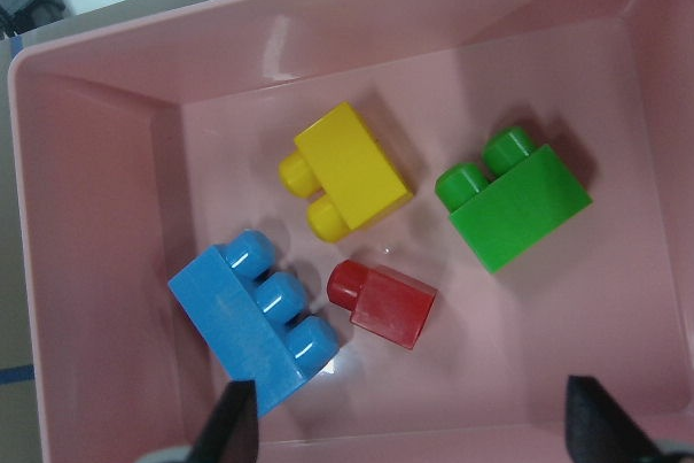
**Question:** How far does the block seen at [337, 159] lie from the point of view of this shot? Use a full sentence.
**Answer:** The estimated depth of the block seen at [337, 159] from the camera is 11.6 in.

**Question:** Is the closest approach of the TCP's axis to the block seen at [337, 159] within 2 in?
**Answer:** No.

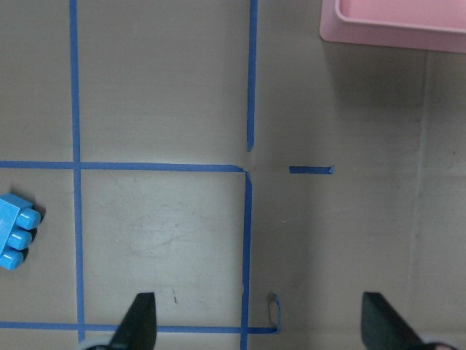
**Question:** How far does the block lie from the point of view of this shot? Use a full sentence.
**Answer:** The estimated depth of the block from the camera is 17.8 in.

